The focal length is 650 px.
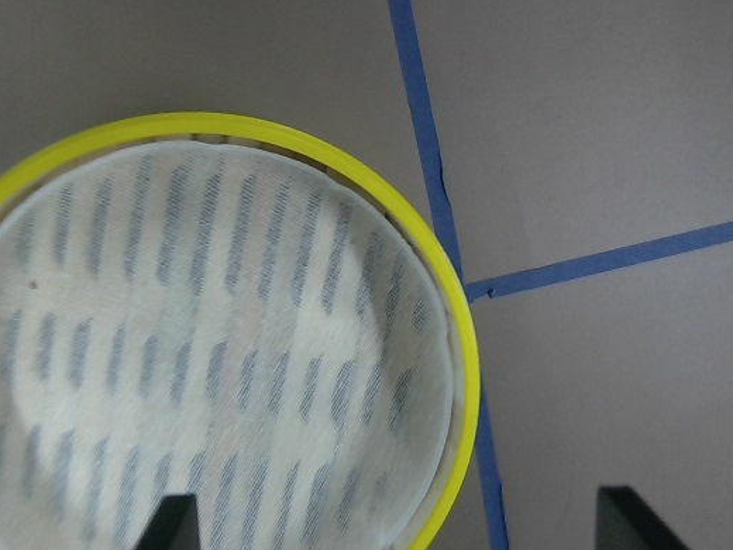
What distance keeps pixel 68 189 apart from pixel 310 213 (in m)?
0.10

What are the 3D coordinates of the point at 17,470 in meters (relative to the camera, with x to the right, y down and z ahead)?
(-0.147, 0.083, 0.273)

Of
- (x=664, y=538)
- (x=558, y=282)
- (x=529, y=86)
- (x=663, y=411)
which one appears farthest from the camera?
(x=663, y=411)

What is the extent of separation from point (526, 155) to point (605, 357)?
111 millimetres

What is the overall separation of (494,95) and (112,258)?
0.18 meters

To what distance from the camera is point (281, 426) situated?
11.41 inches

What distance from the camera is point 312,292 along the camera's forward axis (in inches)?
11.01

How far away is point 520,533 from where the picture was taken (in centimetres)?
34.6

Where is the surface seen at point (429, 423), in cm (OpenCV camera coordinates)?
(2.7, 6.4, 28.4)

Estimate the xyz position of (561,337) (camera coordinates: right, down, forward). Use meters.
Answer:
(0.097, 0.031, 0.328)

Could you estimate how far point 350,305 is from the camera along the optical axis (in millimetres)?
283

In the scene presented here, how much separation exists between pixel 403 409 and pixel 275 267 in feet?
0.28

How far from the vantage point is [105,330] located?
0.27 m

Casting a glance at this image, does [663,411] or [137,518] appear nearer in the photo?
[137,518]

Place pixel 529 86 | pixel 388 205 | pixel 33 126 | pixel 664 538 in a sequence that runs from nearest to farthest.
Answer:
pixel 664 538, pixel 388 205, pixel 33 126, pixel 529 86

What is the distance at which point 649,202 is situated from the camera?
320 mm

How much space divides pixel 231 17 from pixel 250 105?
37 mm

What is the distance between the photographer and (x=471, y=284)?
12.47 inches

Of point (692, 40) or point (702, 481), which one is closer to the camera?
point (692, 40)

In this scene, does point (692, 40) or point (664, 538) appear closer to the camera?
point (664, 538)

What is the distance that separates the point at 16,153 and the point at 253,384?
0.466ft

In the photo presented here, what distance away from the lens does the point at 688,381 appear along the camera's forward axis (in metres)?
0.34

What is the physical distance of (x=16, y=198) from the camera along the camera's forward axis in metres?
0.23
